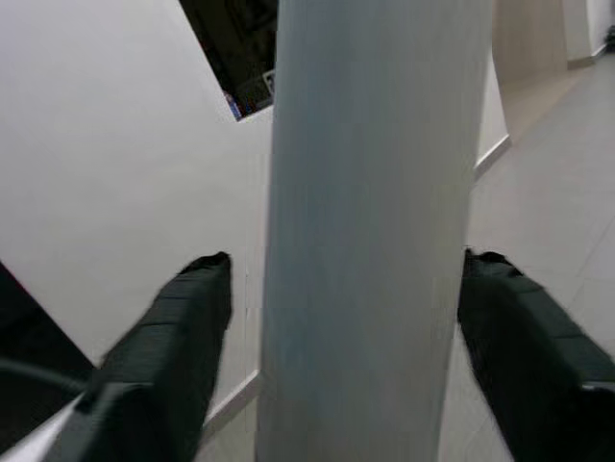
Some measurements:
Report the depth value at the spot at pixel x=272, y=234.
The spot at pixel x=272, y=234 sits about 8.1 cm away.
how far between the spot at pixel x=504, y=299 and the spot at pixel x=312, y=139
Just about 5.0 cm.
depth from camera for the spot at pixel x=312, y=139
6.8 cm from the camera.
How far is it from the spot at pixel x=508, y=347 over to the spot at pixel x=272, y=234?
Straight line: 5.2 cm.
Distance of the spot at pixel x=266, y=279 from the lens?
Maybe 8.5 cm.
Distance of the spot at pixel x=431, y=285 from the lens?
I'd estimate 7.3 cm.
The spot at pixel x=436, y=233 — depth?
The spot at pixel x=436, y=233 sits about 7.3 cm away.
